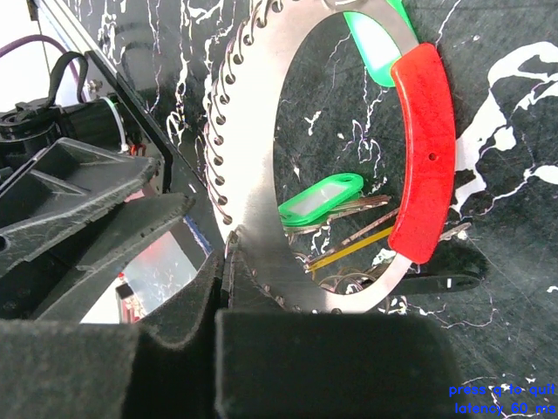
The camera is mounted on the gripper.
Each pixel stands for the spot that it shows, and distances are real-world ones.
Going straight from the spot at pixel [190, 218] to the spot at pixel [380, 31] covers 28.2 cm.
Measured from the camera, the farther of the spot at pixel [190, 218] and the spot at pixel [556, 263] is the spot at pixel [190, 218].
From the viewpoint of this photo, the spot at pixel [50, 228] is 16.0 cm away.
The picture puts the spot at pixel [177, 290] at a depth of 51.1 cm.
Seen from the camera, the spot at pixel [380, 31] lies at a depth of 15.1 cm.
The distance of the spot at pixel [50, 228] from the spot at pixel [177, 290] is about 36.8 cm.
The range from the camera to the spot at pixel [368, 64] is 16.1 cm.
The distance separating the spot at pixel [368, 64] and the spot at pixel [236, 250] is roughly 9.4 cm.
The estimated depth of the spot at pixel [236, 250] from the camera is 14.0 cm.
